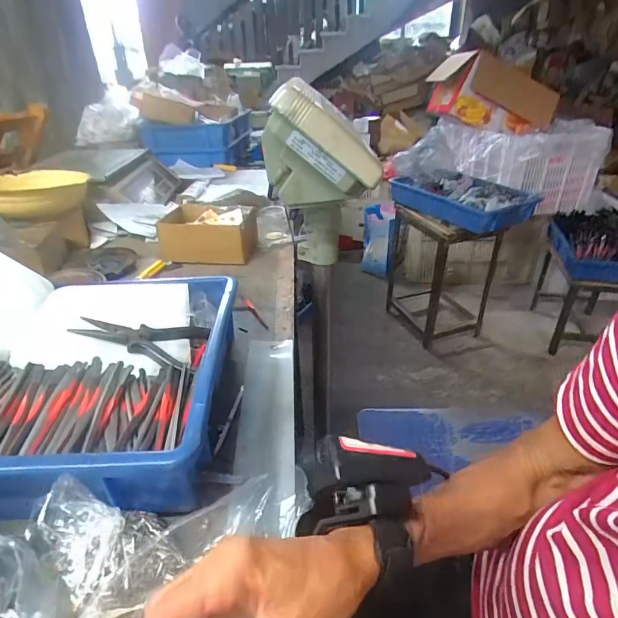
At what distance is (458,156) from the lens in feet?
5.533

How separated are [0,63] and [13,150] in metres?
0.283

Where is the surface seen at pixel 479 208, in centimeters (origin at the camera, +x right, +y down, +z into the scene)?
(49.5, -29.4, 122.0)

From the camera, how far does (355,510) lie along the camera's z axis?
255 mm

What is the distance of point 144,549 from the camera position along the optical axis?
0.284 meters

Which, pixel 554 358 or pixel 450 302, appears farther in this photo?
pixel 450 302

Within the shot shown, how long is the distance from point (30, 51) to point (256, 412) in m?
1.155

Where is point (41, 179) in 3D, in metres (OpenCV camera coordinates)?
(-0.513, -0.249, 0.806)

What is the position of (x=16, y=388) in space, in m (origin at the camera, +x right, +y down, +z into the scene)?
(-0.250, 0.068, 0.358)

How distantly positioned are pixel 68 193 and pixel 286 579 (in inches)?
29.78

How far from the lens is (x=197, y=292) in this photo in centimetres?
50.4

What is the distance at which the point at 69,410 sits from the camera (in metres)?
0.344

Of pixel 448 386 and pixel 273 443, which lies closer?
pixel 273 443

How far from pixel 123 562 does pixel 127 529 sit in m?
0.020

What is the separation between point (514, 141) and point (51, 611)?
1.651m

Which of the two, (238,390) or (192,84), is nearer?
(238,390)

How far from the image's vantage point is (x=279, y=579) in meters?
0.207

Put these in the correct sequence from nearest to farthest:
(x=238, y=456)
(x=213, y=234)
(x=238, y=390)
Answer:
(x=238, y=456) < (x=238, y=390) < (x=213, y=234)

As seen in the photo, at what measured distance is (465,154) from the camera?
166.9cm

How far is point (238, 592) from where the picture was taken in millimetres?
203

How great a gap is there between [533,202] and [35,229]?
4.182 feet

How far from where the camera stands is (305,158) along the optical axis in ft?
1.624

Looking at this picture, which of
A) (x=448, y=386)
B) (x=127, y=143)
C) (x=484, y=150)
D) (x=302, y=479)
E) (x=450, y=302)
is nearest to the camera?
(x=302, y=479)
